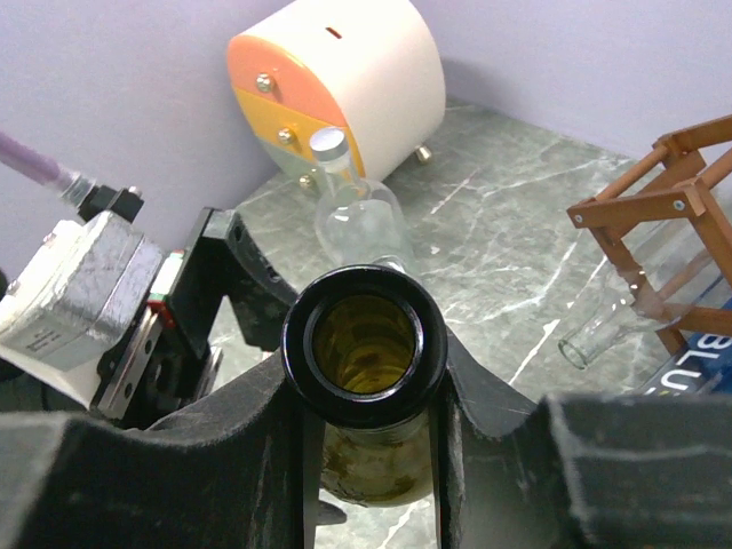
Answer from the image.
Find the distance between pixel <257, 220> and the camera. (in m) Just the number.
0.760
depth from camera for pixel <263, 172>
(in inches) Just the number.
32.4
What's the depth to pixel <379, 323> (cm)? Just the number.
11.7
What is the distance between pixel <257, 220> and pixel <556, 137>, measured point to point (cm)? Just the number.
45.8
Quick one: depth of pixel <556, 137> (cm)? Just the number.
70.2
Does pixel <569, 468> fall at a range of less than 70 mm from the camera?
yes
